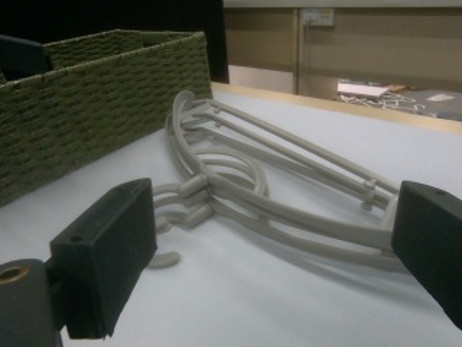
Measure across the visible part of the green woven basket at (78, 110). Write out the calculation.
Actual span ≈ 11.8 cm
Opposite edges: (53, 69), (96, 157)
Span in pixels = √((96 − 53)² + (157 − 69)²) = 98 px
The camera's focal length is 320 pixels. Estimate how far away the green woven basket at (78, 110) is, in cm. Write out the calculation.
Depth = focal length × actual span ÷ span in pixels = 320 × 11.8 ÷ 98 = 38.5 cm
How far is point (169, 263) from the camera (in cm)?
25.4
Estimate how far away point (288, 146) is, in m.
0.41
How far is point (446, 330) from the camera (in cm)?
19.3
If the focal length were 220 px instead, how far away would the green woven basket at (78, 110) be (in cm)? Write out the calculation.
Depth = focal length × actual span ÷ span in pixels = 220 × 11.8 ÷ 98 = 26.5 cm
